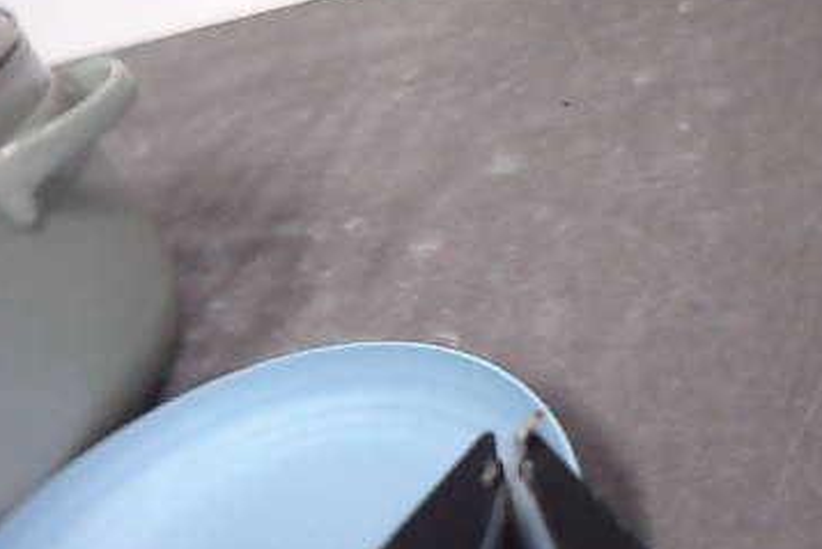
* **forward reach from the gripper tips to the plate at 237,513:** 16.1 cm.
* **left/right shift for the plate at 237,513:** Left: 8.5 cm.
